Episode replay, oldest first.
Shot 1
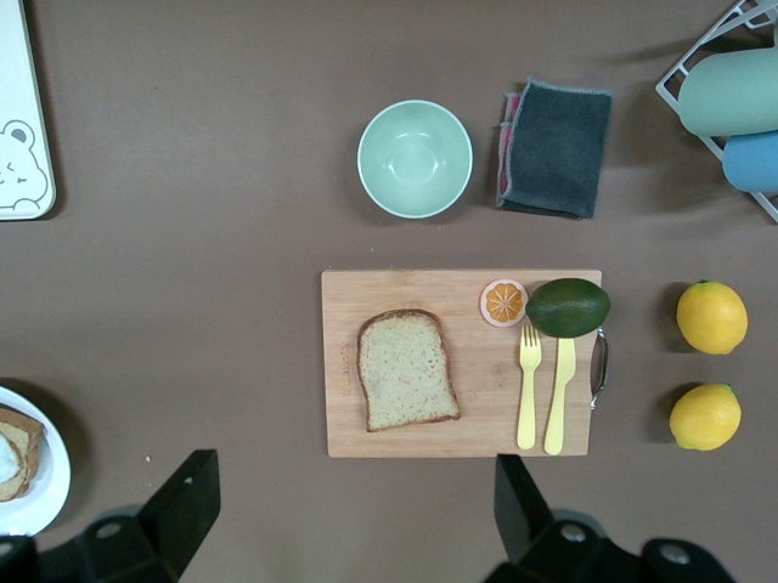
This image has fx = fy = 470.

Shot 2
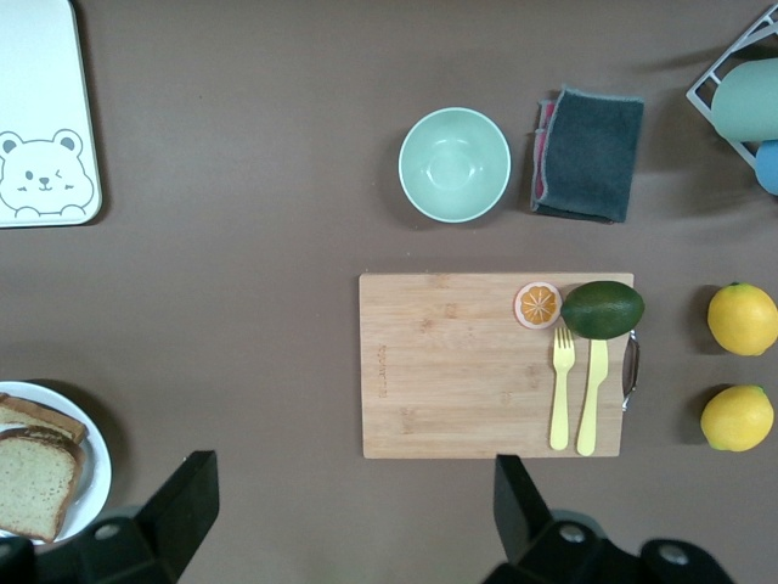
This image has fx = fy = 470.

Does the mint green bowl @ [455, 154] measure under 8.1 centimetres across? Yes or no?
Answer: no
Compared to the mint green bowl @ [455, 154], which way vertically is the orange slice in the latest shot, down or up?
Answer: down
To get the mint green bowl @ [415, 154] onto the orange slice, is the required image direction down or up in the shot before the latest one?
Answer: down
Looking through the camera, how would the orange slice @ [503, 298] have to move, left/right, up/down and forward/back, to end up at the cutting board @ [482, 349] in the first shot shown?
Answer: left by 2.2 centimetres, then down by 6.2 centimetres, then forward by 1.6 centimetres
